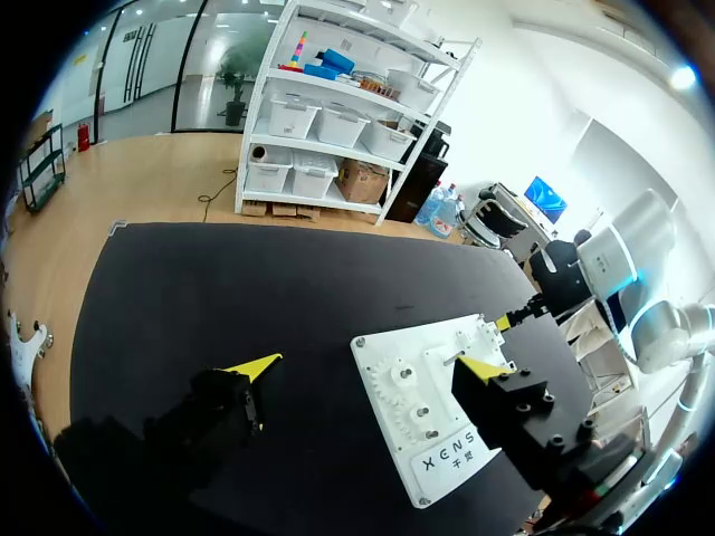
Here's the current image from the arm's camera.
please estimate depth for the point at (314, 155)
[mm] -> 1451 mm
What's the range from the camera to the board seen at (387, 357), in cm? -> 30.0 cm
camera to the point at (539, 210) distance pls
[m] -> 2.327 m
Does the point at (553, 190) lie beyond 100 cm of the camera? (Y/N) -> Y
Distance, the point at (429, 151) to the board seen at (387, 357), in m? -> 1.732 m
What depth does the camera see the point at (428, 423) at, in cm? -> 24.9 cm
